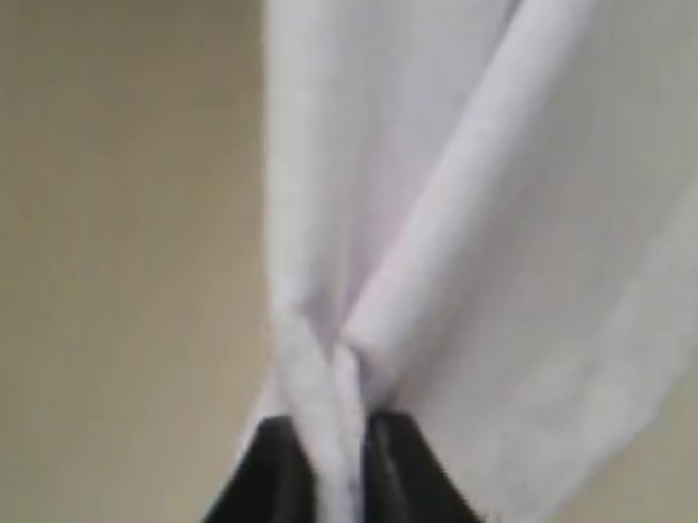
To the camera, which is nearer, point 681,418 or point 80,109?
point 681,418

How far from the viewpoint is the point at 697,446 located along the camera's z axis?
0.312 m

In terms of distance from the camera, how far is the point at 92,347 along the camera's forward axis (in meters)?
0.510

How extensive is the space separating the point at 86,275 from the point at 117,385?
6.1 cm

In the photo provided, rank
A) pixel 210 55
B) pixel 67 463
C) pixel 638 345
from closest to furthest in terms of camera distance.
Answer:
pixel 638 345 → pixel 210 55 → pixel 67 463

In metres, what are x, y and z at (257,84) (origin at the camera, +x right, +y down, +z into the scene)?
(-0.038, -0.073, 0.393)

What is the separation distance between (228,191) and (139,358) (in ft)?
0.388

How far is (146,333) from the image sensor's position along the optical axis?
479 millimetres

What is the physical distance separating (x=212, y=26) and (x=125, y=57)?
2.35 inches

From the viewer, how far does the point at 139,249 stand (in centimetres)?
46.7

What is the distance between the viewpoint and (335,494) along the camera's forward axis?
9.9cm

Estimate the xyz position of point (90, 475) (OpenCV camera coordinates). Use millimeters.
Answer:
(-145, 120, 540)

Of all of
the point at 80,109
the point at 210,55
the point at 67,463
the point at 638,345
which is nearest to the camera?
the point at 638,345

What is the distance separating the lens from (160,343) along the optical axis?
475 millimetres

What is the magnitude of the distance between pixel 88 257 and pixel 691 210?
0.314 meters

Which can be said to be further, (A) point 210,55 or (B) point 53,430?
(B) point 53,430

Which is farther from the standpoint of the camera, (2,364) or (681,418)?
(2,364)

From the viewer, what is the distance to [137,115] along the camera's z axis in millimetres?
444

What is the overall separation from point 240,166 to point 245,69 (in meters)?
0.042

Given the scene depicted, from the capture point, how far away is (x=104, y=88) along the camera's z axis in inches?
17.83

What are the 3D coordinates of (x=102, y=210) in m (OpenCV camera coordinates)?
(-0.124, -0.025, 0.477)

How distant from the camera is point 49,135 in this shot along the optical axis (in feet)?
1.597

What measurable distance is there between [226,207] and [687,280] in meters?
0.207
